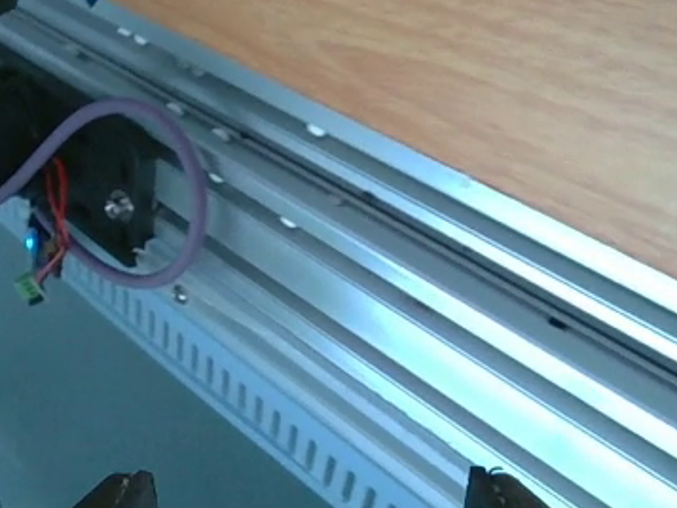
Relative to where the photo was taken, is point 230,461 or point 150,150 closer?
point 150,150

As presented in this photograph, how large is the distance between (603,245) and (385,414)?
0.365 ft

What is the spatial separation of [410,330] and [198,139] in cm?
12.5

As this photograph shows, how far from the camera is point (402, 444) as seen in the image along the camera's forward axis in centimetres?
28.2

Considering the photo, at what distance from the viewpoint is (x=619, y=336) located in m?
0.23

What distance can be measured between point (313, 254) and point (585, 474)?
0.12 m

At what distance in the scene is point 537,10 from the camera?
197 millimetres

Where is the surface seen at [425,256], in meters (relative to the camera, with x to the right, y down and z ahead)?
(0.030, 0.001, 0.260)

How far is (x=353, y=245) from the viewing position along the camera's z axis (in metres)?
0.27

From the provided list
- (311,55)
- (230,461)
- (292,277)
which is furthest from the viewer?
(230,461)

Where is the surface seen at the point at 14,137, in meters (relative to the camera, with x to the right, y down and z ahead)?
(-0.156, -0.056, 0.350)

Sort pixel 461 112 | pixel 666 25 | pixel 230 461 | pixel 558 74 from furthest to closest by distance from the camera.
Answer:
pixel 230 461
pixel 461 112
pixel 558 74
pixel 666 25

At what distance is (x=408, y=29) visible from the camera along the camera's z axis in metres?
0.22

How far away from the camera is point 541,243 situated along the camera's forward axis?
228mm

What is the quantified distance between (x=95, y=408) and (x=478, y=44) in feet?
1.14

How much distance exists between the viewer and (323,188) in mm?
289

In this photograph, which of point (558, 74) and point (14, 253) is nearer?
point (558, 74)

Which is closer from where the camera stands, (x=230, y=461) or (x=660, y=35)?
(x=660, y=35)

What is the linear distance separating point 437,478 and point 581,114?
145mm

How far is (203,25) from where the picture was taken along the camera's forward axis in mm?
282

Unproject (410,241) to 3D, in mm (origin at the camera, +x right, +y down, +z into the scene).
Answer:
(25, -4, 266)

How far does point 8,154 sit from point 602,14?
0.28 metres

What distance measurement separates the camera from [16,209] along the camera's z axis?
1.424 feet
